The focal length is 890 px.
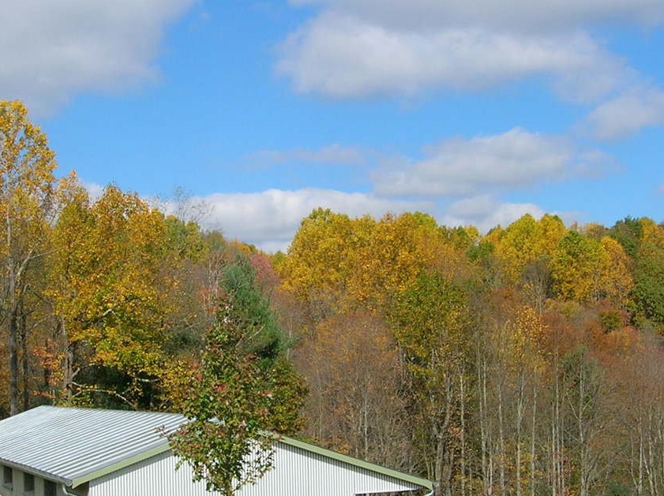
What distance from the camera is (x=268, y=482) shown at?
19605mm

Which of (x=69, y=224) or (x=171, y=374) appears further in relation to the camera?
(x=69, y=224)

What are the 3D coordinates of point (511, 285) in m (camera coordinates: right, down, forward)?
(14.06, 3.01, 71.22)

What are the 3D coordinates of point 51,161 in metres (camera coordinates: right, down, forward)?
(-11.72, -3.61, 37.05)

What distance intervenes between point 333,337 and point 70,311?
1616cm

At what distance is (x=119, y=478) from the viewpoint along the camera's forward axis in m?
18.1

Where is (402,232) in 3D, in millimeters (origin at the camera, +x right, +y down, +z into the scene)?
(4006, -853, 51907)

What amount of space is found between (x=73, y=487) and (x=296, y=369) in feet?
87.6

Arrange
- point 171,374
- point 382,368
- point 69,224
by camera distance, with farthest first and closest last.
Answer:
point 382,368 → point 69,224 → point 171,374

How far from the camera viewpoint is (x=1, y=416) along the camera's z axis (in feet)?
163

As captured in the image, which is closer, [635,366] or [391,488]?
[391,488]

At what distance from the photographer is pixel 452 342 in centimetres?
4551

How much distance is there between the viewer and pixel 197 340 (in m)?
39.5

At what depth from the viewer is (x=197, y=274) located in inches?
1830

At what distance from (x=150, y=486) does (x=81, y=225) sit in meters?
20.0

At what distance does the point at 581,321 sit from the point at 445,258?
10.3 meters

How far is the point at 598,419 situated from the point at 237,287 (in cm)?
2153

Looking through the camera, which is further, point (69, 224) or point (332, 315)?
point (332, 315)

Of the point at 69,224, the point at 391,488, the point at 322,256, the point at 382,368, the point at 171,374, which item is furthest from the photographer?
the point at 322,256

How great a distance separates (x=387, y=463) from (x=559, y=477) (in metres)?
8.63

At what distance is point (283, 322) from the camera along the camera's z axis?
51.8 m

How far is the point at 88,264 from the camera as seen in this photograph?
36501 millimetres

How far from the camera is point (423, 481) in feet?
68.9
